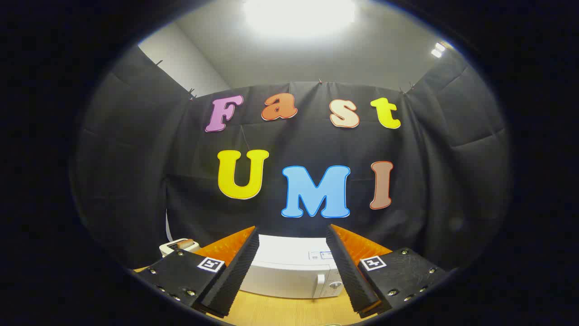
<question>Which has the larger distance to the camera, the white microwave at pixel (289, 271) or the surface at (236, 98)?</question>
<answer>The surface at (236, 98), by depth.</answer>
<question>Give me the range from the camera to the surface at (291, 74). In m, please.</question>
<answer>1.769 meters from the camera.</answer>
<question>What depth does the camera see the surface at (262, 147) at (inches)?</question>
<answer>It's roughly 30.4 inches from the lens.</answer>
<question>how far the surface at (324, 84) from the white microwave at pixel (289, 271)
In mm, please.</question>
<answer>They're about 1169 millimeters apart.</answer>
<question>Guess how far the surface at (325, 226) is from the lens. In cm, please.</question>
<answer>Maybe 66.0 centimeters.</answer>
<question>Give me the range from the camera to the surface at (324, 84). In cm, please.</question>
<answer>Maybe 86.1 centimeters.</answer>
